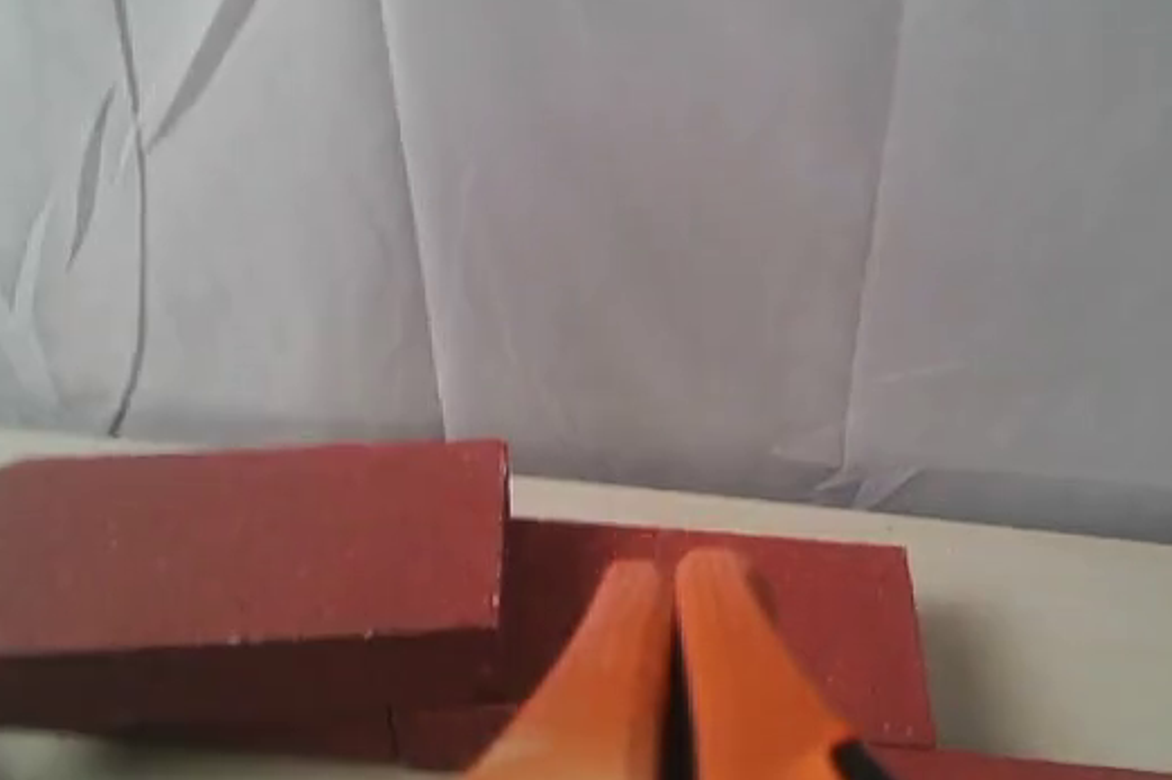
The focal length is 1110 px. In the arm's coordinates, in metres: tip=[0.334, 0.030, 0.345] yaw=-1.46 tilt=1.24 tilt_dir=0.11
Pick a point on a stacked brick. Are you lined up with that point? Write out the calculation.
Stacked brick: at (237, 549)
Where the gripper would land if lowered straight down: below the image
Error right in the image ~ -0.181 m
Error up in the image ~ 0.239 m
Image right, in the arm's axes = (cos(yaw), sin(yaw)) = (cos(-1.46), sin(-1.46)) = (0.111, -0.994)
Image up, in the arm's axes = (-sin(yaw), cos(yaw)) = (0.994, 0.111)
Move = error right * image right + error up * image up = -0.181 * (0.111, -0.994) + 0.239 * (0.994, 0.111) = (0.217, 0.206) m
Goal = tip + move = (0.334, 0.030) + (0.217, 0.206) = (0.551, 0.236) m
Distance to move = sqrt(0.217**2 + 0.206**2) = 0.299 m
Lined up (within 0.02 m)? 0.299 >= 0.02, so no
